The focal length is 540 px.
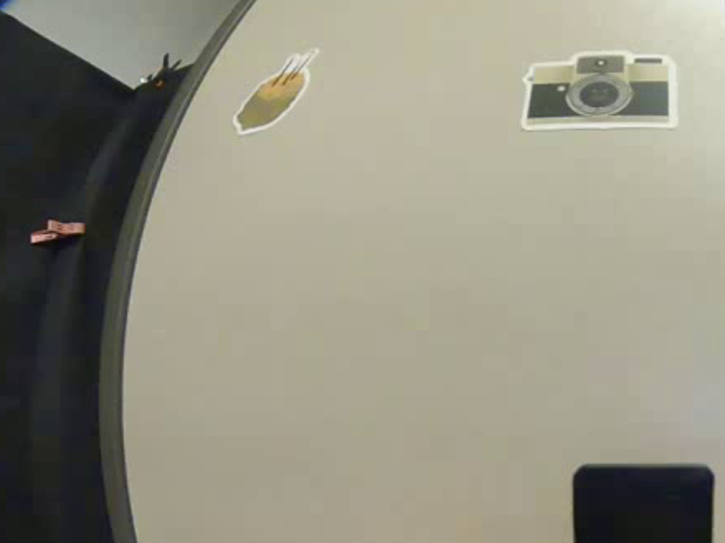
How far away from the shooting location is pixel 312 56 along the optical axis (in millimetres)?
234

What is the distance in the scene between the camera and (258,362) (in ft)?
0.623

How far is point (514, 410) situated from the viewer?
13.7cm

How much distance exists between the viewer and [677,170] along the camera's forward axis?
0.440 feet

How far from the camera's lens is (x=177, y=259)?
9.11 inches

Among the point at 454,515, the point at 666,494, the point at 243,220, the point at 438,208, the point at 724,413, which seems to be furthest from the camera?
the point at 243,220

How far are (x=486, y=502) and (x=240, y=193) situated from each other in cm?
16.7

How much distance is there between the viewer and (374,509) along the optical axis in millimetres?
152

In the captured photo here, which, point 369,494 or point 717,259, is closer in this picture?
point 717,259

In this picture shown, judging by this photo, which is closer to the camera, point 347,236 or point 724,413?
point 724,413

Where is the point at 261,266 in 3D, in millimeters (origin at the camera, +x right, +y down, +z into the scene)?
(-39, -4, 202)

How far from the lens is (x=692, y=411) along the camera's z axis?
0.111 metres

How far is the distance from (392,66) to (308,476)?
174 millimetres

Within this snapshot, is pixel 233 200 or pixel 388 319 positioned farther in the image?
pixel 233 200

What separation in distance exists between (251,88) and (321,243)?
12.0cm

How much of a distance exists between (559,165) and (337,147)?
86mm

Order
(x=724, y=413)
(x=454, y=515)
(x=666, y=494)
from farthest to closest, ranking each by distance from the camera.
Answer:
(x=454, y=515) → (x=724, y=413) → (x=666, y=494)

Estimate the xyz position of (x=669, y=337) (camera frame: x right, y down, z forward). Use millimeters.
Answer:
(80, 18, 121)

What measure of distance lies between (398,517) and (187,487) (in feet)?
0.334

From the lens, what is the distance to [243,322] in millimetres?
199

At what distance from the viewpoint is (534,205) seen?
0.153m

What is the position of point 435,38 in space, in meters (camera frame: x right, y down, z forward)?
(0.017, -0.109, 0.201)
